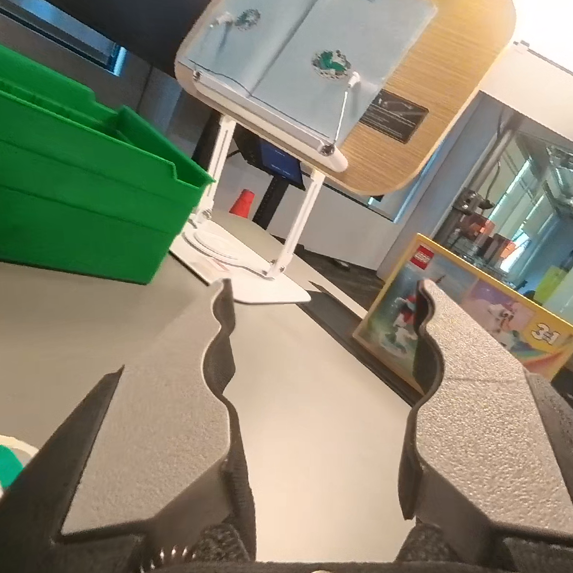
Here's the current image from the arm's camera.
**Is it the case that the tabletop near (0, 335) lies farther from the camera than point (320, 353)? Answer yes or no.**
no

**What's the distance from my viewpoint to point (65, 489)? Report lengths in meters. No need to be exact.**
about 0.07m

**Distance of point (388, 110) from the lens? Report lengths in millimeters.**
about 402mm

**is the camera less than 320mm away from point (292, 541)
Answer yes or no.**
yes

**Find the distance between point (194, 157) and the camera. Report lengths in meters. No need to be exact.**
about 1.64m

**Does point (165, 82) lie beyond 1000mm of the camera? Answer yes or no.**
yes

